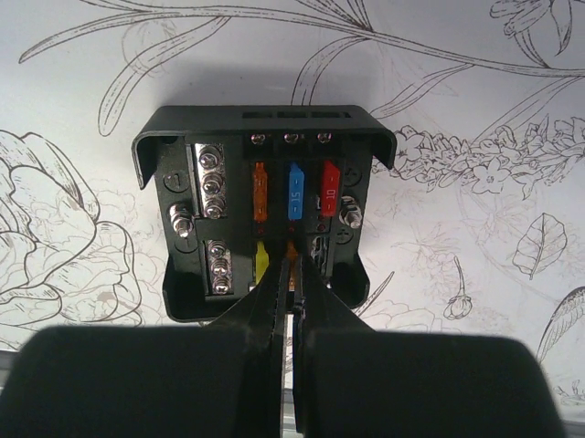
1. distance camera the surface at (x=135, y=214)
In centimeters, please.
16.1
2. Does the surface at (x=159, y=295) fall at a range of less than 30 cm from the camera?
yes
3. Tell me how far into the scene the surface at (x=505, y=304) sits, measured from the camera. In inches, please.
9.2
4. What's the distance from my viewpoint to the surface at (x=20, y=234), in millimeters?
158
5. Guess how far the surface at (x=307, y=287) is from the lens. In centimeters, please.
10.4
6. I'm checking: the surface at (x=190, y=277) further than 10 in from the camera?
no
